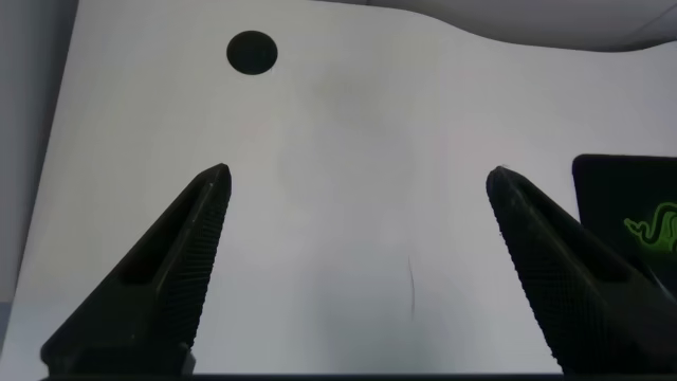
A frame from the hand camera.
What's the distance to pixel [150, 175] from the camera position?
I'd say 11 in.
the depth at pixel [383, 326]?
Pixel [383, 326] sits about 12 in away.
In this picture, how far from the camera is pixel [396, 176]?
Roughly 12 in from the viewpoint.
